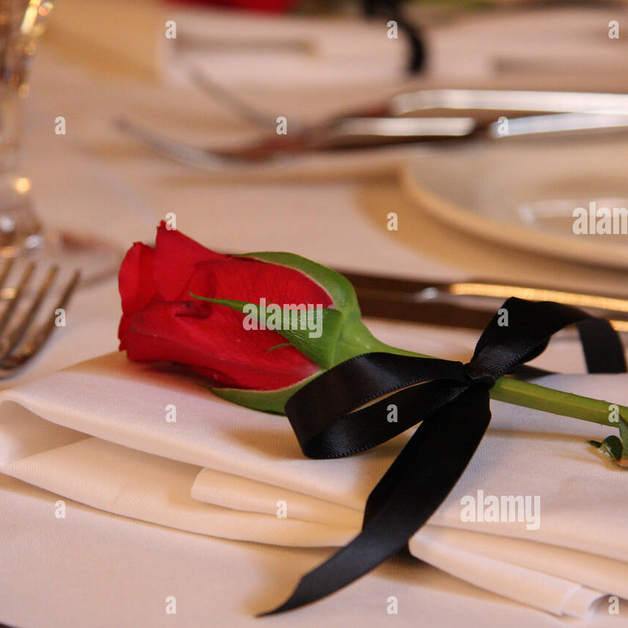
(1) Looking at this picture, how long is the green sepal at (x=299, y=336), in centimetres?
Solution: It's 3.0cm long.
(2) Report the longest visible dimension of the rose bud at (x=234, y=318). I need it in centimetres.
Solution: 5.3cm, roughly.
